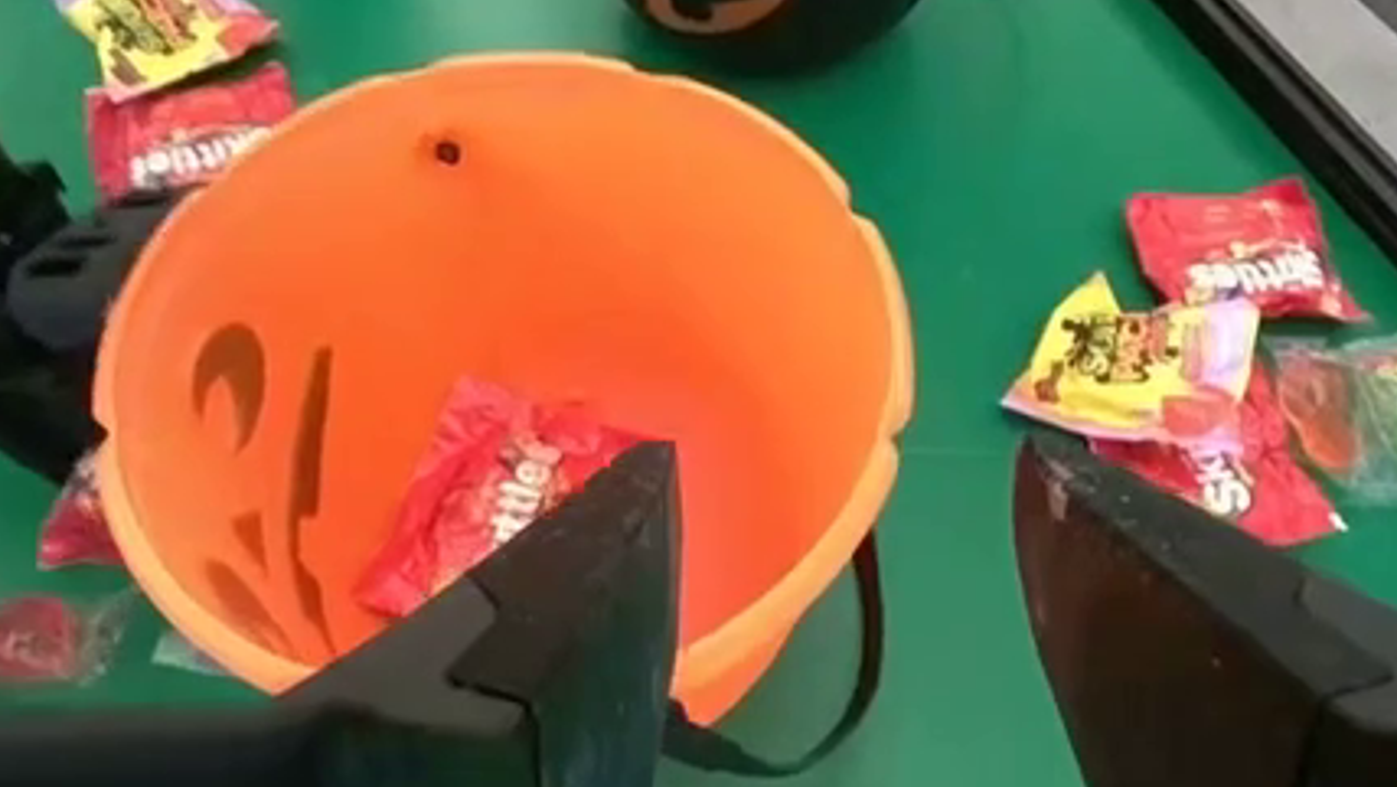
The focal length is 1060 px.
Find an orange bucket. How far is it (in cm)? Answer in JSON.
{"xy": [514, 357], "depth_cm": 35.1}
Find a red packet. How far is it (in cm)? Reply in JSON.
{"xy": [497, 488], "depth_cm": 34.2}
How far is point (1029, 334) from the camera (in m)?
0.398
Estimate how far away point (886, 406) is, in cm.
22.0
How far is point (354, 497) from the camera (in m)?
0.320
